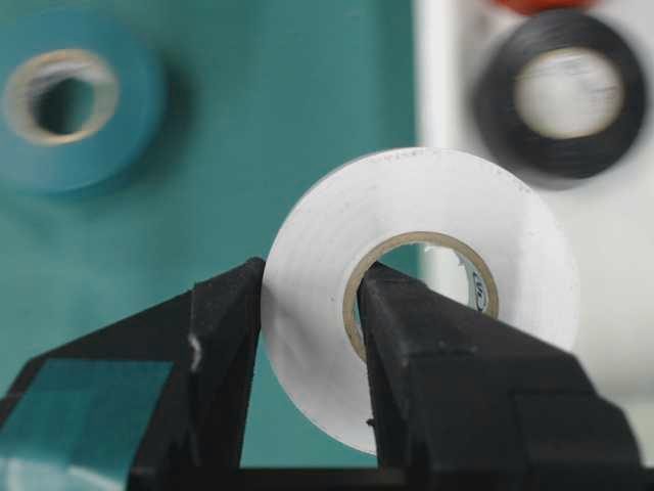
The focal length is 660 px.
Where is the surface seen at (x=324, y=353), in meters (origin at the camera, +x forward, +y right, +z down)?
(0.151, 0.000, 0.022)

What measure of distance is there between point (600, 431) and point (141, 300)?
0.679 ft

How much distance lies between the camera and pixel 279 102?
27.4 centimetres

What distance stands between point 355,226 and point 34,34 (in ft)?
0.56

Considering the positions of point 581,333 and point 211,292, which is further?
point 581,333

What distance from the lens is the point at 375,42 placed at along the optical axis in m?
0.28

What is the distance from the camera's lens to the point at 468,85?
27.7 centimetres

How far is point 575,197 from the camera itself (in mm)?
276

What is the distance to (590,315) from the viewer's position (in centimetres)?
27.0

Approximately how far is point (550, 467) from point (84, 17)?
242 millimetres

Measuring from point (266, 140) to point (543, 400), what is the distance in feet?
0.68

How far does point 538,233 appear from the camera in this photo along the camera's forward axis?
15.1 cm

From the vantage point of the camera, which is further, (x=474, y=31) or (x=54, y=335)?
(x=474, y=31)

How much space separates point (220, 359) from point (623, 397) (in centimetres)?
21.3

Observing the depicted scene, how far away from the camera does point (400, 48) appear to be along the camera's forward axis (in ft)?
0.92

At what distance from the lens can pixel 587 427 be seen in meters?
0.08

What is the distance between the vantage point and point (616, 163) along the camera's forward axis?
10.21 inches

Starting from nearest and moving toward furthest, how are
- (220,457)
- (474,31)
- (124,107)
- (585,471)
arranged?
(585,471) < (220,457) < (124,107) < (474,31)

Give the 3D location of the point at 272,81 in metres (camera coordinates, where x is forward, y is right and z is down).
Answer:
(0.275, -0.021, -0.072)

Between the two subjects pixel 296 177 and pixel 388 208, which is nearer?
pixel 388 208

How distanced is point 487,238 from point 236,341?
0.213 ft

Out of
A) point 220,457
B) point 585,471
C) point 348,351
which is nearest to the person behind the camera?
point 585,471

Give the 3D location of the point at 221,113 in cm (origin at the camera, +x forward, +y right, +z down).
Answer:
(27.1, -4.1, -5.8)
